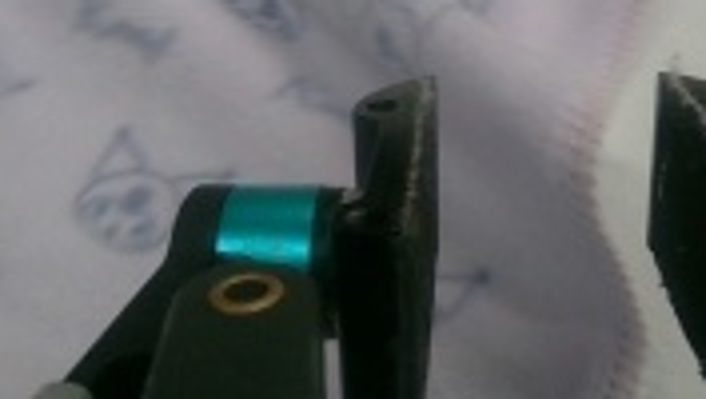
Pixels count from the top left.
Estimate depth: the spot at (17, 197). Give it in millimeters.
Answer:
178 millimeters or so.
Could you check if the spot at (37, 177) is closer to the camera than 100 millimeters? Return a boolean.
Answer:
False
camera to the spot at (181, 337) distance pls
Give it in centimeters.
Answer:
I'd say 6.7 centimeters.
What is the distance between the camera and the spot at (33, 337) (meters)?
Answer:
About 0.155 meters.
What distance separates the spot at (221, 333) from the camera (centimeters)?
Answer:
6.7 centimeters or so.
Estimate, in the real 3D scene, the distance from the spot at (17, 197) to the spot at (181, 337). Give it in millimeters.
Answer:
Close to 123 millimeters.
